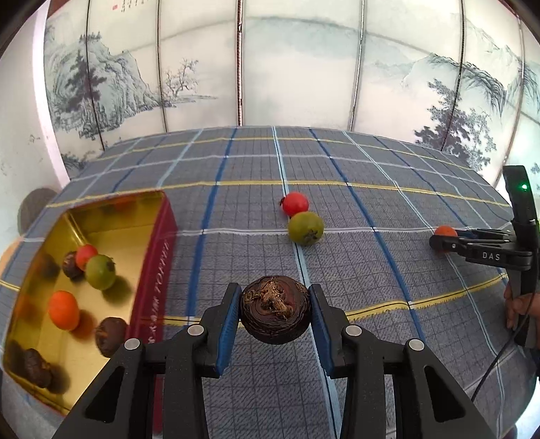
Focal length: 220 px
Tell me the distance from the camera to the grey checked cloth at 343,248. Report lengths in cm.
22.8
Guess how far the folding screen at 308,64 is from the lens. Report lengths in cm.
71.1
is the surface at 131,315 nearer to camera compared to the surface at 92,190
yes
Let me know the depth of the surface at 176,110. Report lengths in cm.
94.7
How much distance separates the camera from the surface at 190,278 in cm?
19.3
